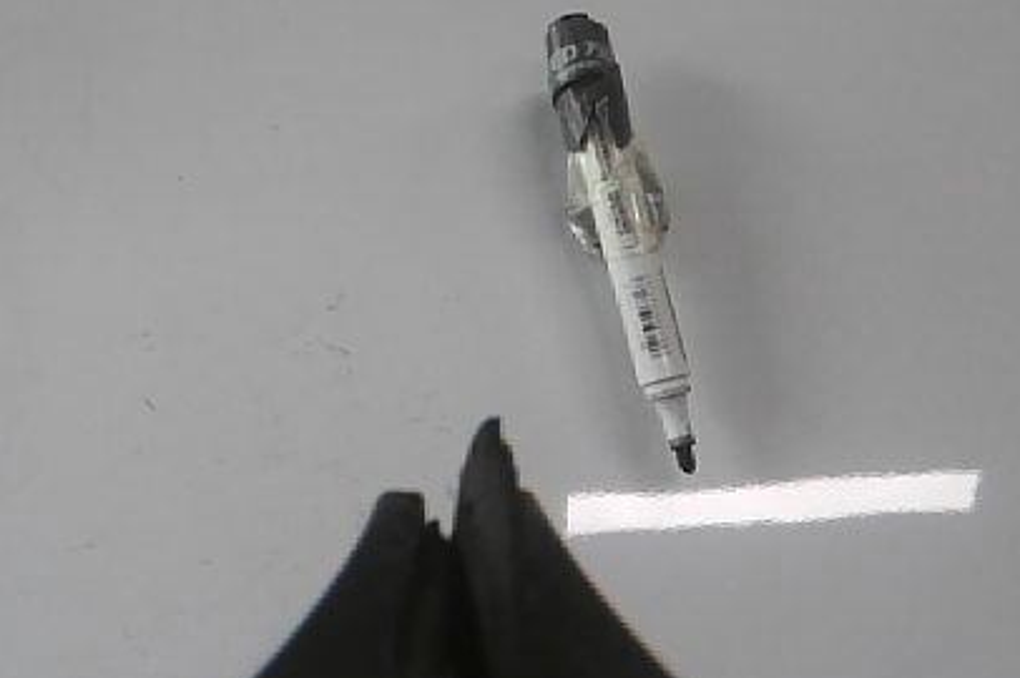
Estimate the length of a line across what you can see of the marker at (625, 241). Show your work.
True span ≈ 13.6 cm
Endpoints: (562, 19), (691, 473)
Span in the image = √((691 - 562)² + (473 - 19)²) = 472 px
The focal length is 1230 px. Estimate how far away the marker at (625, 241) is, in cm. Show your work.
Distance = focal length · true span / span in the image = 1230 · 13.6 / 472 = 35.4 cm
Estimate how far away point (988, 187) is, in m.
0.378
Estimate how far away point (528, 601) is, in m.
0.098
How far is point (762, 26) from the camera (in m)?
0.393
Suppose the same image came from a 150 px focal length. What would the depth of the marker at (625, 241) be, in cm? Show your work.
Distance = focal length · true span / span in the image = 150 · 13.6 / 472 = 4.3 cm
